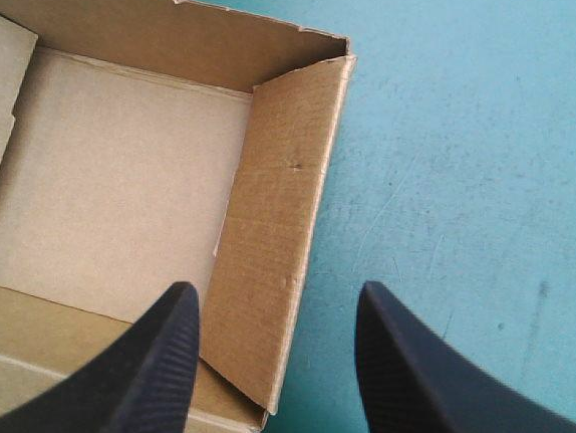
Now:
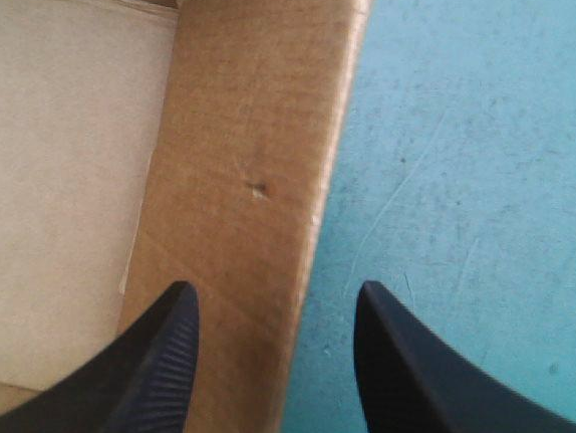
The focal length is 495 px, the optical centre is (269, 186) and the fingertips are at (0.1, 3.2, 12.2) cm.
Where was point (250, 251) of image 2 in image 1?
[292, 196]
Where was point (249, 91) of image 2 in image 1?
[292, 123]
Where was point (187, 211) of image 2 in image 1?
[257, 193]
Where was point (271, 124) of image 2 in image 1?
[303, 135]
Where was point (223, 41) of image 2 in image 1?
[279, 102]
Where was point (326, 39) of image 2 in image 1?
[329, 92]
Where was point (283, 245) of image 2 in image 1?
[308, 186]
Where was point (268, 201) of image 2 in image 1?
[301, 170]
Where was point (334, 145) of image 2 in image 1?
[331, 137]
